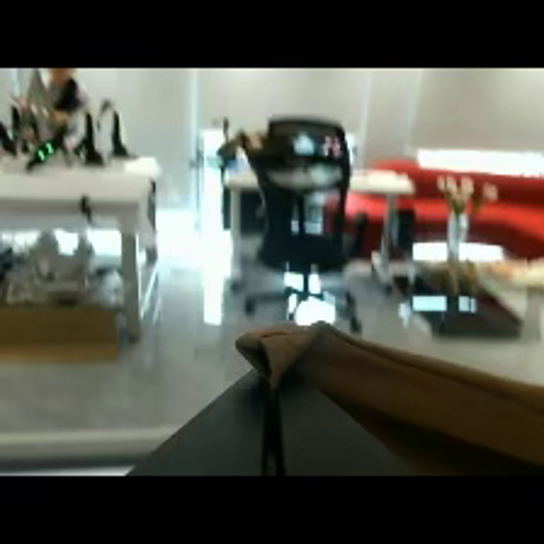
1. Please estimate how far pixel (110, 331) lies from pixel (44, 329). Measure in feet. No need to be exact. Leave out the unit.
1
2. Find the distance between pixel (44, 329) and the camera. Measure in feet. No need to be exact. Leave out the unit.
9
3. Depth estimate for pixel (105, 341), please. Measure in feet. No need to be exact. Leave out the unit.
9
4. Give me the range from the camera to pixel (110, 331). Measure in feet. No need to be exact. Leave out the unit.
9
